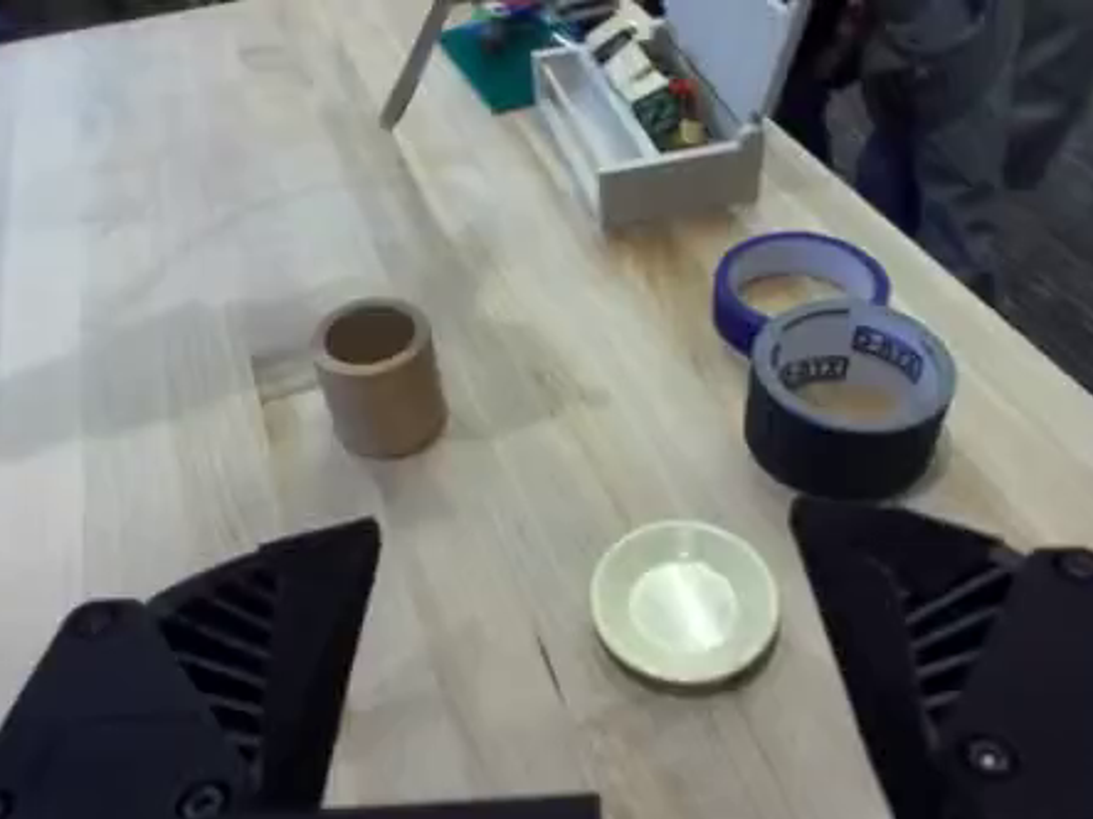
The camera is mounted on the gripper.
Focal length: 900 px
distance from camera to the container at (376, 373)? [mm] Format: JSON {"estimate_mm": 418}
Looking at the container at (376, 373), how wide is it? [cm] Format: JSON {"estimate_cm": 5}
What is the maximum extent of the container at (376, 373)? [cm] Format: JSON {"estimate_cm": 8}
